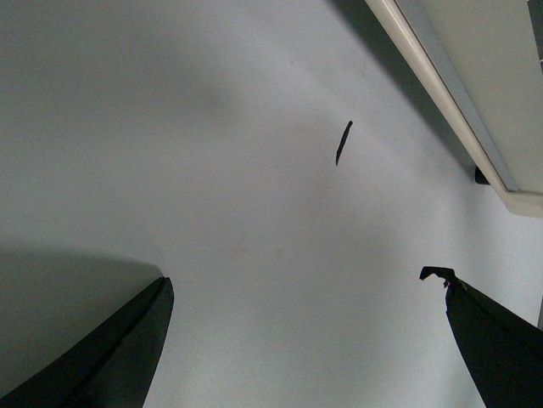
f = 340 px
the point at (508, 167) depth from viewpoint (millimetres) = 213
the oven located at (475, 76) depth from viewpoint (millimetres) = 144
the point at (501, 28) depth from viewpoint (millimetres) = 117
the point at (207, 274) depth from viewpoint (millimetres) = 113
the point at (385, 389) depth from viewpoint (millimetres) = 204
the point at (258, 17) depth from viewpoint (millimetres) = 119
